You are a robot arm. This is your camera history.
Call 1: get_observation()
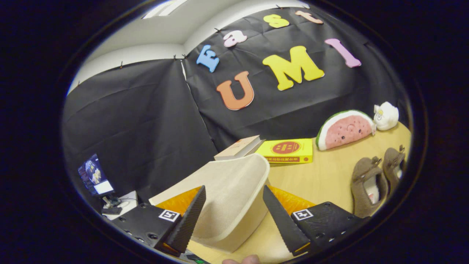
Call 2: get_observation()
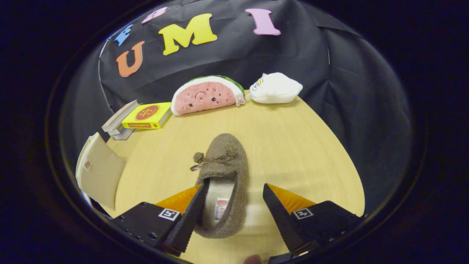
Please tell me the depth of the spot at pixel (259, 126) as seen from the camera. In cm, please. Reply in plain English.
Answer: Looks like 35.9 cm.
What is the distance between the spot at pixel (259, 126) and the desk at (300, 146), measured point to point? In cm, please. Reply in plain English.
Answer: I get 14.5 cm.
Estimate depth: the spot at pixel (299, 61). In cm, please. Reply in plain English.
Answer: I'd say 52.8 cm.
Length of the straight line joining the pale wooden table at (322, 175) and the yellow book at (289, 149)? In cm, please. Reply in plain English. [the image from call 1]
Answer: My estimate is 21.6 cm.
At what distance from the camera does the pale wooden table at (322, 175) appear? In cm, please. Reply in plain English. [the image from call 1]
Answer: 28.4 cm or so.
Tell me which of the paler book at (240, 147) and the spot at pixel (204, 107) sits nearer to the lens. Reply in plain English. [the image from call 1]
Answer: The closer one is the paler book at (240, 147).
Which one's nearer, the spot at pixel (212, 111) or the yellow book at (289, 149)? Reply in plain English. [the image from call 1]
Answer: The yellow book at (289, 149) is nearer.
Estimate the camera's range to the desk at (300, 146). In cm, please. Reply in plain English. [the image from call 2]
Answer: Looks like 27.4 cm.
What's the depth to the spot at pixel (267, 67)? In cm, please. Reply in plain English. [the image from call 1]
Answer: It's about 69.8 cm away.
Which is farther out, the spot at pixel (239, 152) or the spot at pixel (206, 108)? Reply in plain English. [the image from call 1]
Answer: The spot at pixel (206, 108).
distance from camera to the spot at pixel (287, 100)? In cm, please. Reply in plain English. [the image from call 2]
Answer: Looks like 39.5 cm.
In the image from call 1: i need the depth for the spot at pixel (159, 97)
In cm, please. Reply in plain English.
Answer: Maybe 89.0 cm.
